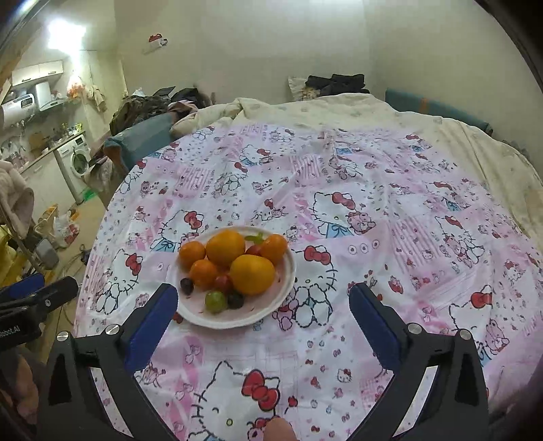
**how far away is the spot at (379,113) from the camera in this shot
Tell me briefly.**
It's 34.9 inches away.

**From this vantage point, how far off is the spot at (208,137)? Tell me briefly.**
I'd estimate 28.3 inches.

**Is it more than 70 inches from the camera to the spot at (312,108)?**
No.

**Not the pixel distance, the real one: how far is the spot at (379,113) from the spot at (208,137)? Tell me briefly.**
~35.2 inches

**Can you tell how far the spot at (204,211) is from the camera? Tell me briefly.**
About 17.6 inches.

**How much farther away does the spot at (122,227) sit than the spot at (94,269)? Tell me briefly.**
Estimated 2.6 inches.

